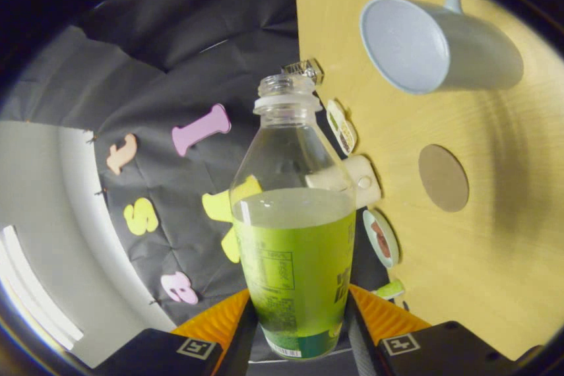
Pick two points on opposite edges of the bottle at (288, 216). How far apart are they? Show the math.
Actual span ≈ 5.7 cm
Edges: (234, 226), (354, 206)
Span in the image = √((354 − 234)² + (226 − 206)²) = 122 px
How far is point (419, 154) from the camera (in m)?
0.31
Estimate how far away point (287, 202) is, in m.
0.09
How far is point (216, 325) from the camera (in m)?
0.09
